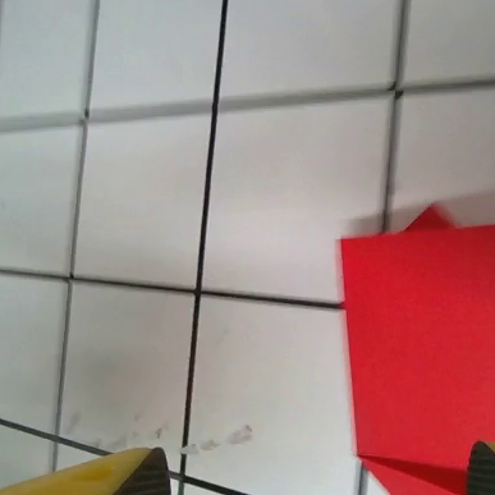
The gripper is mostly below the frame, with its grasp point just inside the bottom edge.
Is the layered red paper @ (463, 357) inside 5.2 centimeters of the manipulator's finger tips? no
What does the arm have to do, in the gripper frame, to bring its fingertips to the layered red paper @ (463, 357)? right 6.0 centimeters, down 4.4 centimeters, forward 10.1 centimeters
